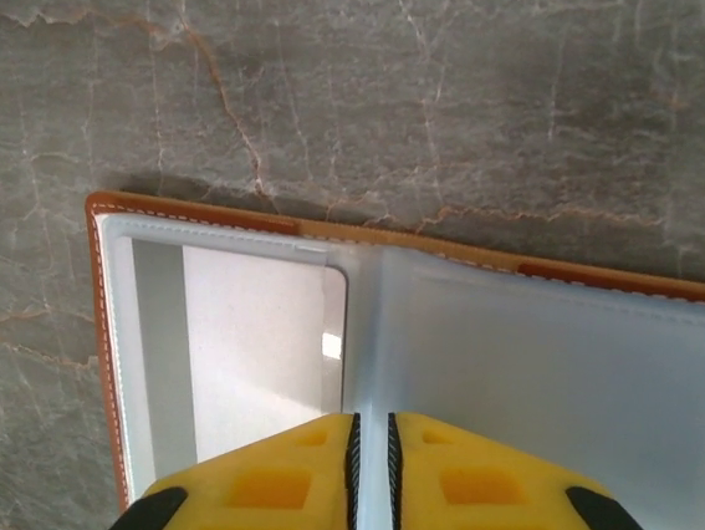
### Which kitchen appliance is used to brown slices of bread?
A toaster

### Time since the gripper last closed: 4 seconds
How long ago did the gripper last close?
4 seconds ago

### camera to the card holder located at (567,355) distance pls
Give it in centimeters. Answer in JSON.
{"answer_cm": 8.2}

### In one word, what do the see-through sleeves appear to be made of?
Plastic

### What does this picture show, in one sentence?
An open brown wallet with clear plastic sleeves and a pale card inside lies on a grey veined surface, with two yellow gripper fingers in front of it.

